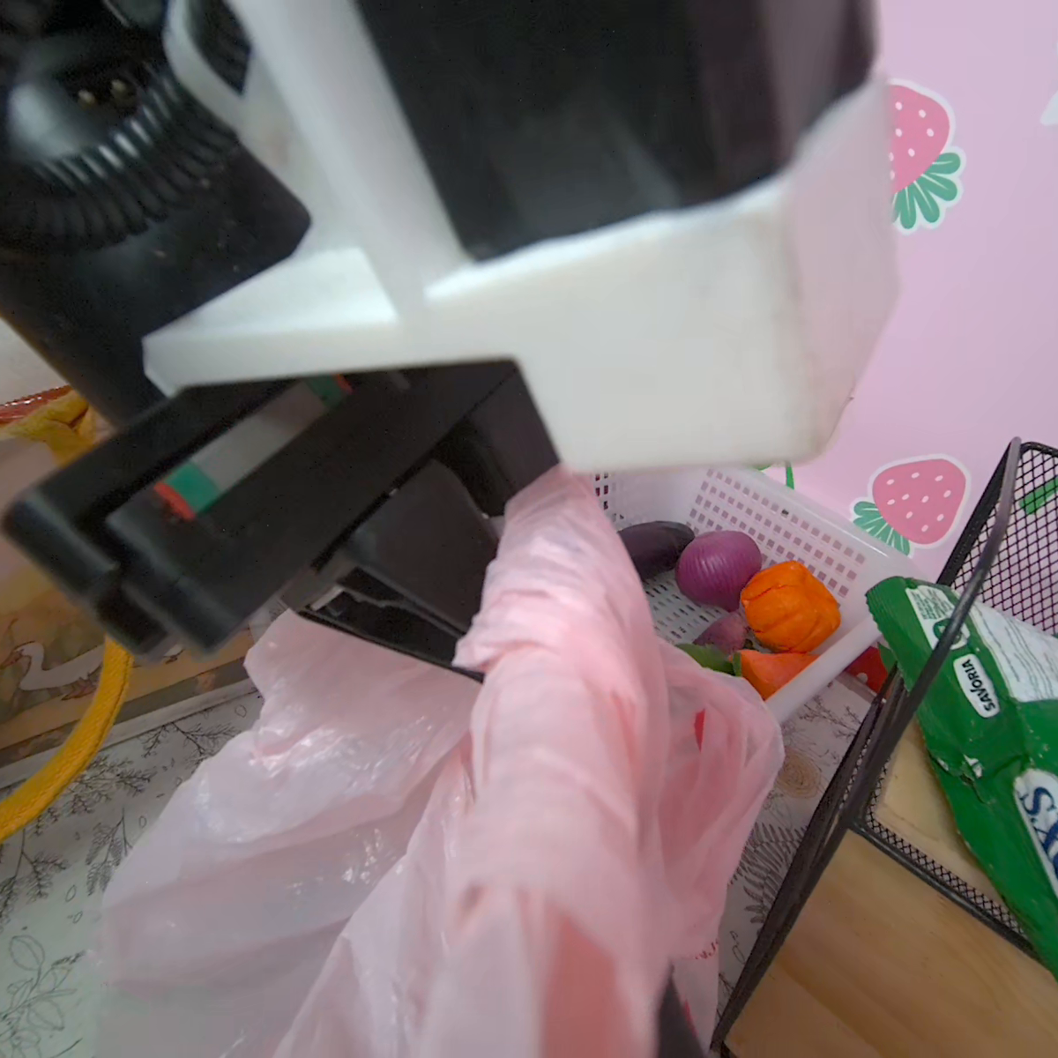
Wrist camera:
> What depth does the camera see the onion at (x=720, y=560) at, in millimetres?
497 mm.
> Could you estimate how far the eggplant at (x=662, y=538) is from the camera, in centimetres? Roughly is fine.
54 cm.
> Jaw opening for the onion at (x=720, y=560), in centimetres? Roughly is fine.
6 cm.
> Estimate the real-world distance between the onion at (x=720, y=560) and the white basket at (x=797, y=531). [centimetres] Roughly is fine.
8 cm.
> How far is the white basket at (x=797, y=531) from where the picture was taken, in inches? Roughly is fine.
20 in.
